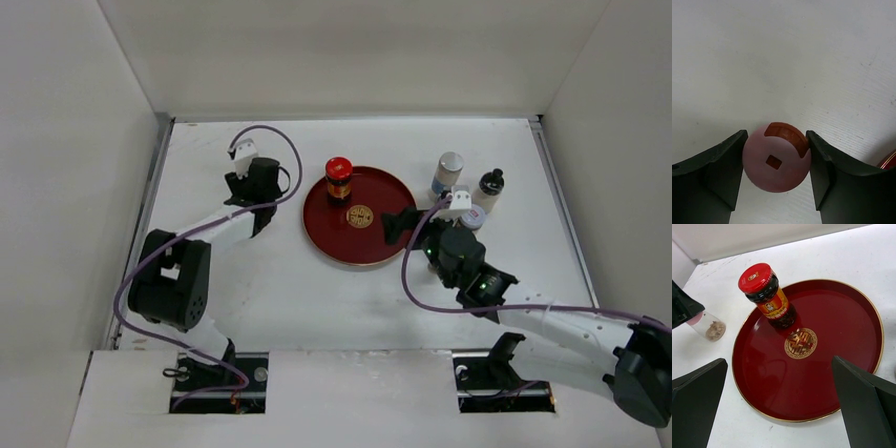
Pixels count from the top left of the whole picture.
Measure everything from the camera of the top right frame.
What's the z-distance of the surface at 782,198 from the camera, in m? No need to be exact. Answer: About 0.22 m
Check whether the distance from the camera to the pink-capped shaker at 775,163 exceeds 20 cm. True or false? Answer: False
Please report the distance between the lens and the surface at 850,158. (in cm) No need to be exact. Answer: About 9 cm
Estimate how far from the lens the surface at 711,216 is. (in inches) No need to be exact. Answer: About 3 in
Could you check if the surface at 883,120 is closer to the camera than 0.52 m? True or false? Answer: True
